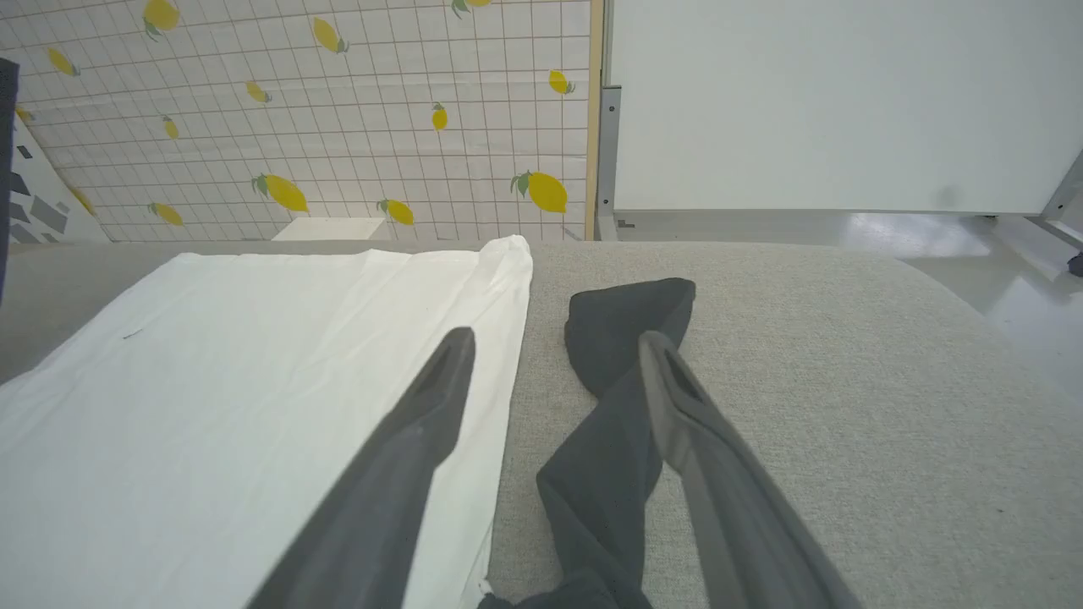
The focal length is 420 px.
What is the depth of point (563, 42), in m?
0.664
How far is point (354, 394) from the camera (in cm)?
24.5
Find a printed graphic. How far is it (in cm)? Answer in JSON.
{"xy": [543, 184], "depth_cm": 81.7}
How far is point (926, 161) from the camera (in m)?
0.889
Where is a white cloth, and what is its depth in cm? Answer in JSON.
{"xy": [189, 421], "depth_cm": 23.2}
